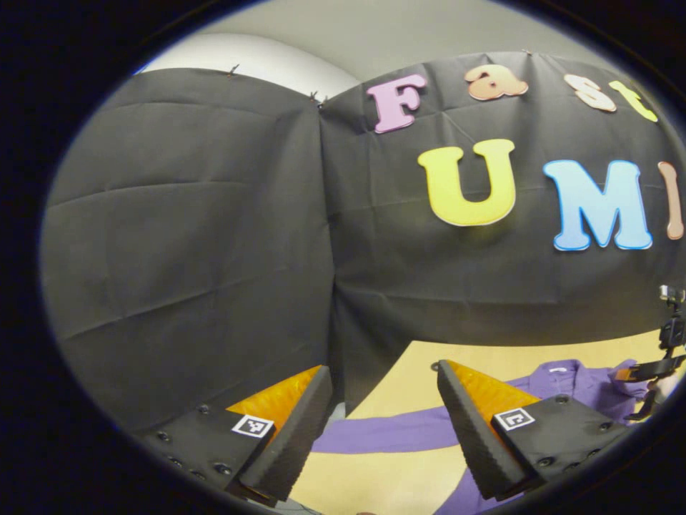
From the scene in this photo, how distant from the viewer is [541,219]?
50.4 cm

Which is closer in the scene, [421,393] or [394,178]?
[421,393]

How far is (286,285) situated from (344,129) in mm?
952

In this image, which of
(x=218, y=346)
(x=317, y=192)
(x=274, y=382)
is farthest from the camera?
(x=317, y=192)

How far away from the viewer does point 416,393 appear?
50.9 cm

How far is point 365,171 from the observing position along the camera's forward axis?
3.247 feet

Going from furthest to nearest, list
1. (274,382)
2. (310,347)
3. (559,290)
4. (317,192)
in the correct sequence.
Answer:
(317,192) → (310,347) → (274,382) → (559,290)

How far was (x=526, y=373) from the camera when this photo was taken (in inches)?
16.66

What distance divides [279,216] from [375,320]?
0.688 meters

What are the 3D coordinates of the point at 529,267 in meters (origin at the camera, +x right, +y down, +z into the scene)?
(0.584, 0.035, 0.547)

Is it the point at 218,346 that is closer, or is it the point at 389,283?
the point at 218,346

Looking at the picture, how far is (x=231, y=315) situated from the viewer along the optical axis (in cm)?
75.7

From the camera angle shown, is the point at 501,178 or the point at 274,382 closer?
the point at 501,178

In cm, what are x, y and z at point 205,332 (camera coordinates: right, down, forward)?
(-49.5, 28.7, 65.9)

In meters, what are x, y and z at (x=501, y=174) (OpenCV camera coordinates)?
(0.511, -0.321, 0.577)

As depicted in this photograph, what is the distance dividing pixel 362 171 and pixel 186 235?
809 mm

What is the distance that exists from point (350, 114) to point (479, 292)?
118.2cm

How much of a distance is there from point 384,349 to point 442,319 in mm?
358

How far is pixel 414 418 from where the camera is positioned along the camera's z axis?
40.4 cm

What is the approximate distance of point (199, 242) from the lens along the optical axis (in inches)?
27.68

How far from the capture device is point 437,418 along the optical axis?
0.383 meters

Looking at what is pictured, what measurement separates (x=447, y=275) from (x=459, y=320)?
199 mm

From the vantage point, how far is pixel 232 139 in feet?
2.634
